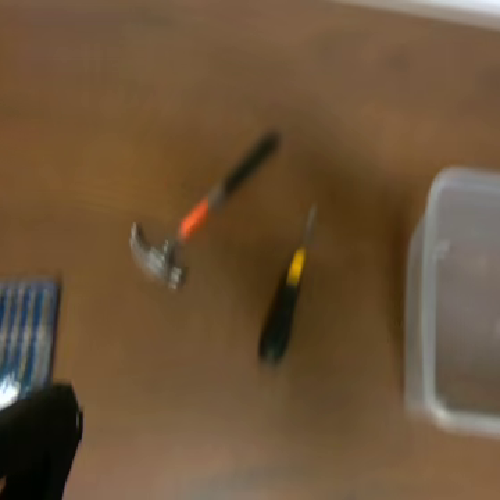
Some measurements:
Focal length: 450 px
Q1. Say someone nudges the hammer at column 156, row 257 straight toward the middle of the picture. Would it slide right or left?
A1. Right

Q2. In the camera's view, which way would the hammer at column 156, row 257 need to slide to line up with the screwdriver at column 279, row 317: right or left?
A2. Right

